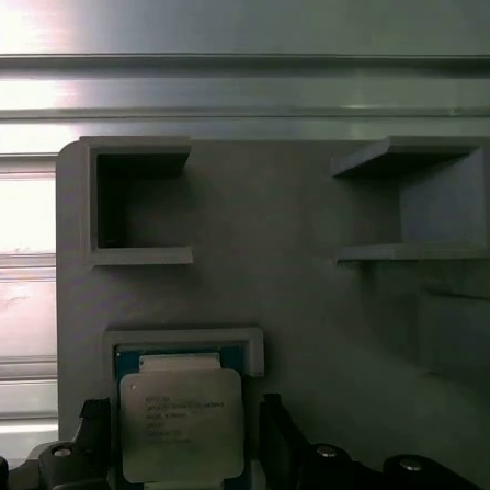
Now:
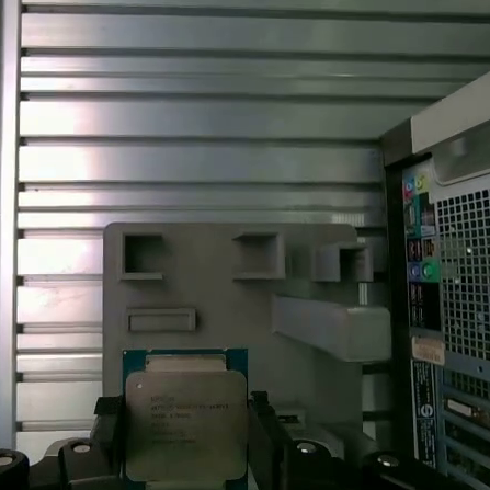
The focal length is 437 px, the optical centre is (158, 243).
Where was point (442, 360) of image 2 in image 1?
out of view
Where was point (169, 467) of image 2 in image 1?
moved
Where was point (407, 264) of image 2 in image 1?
out of view
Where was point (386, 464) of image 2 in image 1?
on the gripper
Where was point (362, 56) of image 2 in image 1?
out of view
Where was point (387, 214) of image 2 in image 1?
out of view
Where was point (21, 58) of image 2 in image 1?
out of view
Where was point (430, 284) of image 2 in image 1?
out of view
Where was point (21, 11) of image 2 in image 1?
out of view
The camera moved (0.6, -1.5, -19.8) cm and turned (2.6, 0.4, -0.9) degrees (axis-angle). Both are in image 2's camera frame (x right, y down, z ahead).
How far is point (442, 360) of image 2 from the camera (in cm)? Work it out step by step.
In image 1: out of view, so can't triangulate
Estimated depth ≈ 32.2 cm
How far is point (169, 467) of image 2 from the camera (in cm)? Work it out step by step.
In image 1: it moved, so can't triangulate
Estimated depth ≈ 14.9 cm
